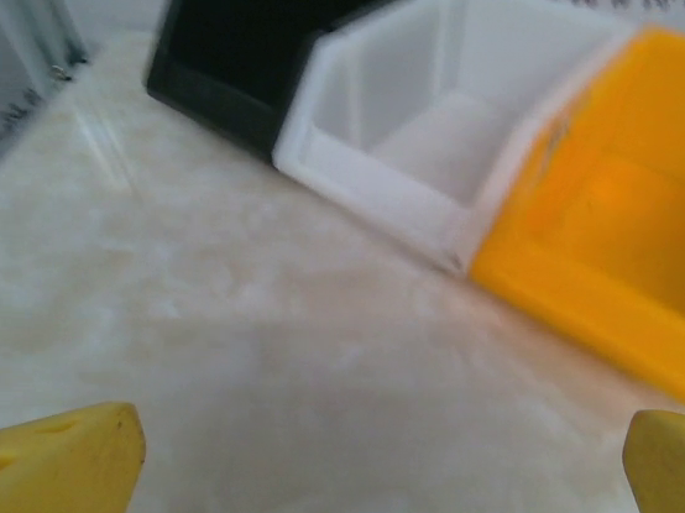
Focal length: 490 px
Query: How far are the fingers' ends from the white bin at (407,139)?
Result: 26.1 cm
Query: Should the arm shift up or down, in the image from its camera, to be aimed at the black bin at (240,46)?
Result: up
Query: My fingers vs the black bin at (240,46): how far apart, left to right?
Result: left 9.9 cm
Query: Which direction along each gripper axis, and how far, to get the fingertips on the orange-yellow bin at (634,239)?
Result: right 14.0 cm, then down 3.9 cm, then forward 17.8 cm
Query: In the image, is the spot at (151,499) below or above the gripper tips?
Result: below
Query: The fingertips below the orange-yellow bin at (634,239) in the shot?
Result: yes
